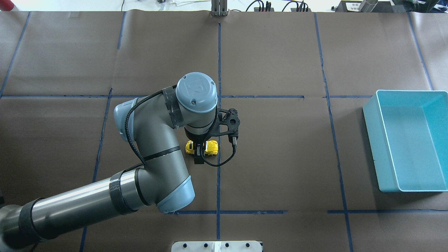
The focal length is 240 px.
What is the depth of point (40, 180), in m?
0.786
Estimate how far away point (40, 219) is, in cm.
43.4
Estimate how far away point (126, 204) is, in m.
0.441
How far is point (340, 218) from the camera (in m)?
0.757
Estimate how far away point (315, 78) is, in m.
0.933
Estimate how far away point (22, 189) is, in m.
0.768
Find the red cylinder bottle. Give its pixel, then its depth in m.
(5, 5), 1.141 m
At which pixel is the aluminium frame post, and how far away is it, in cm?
(215, 6), 98.7 cm
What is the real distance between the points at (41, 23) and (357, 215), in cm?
139.4
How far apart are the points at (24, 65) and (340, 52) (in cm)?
122.5
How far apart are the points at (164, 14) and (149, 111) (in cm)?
74.8
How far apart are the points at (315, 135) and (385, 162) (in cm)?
21.9
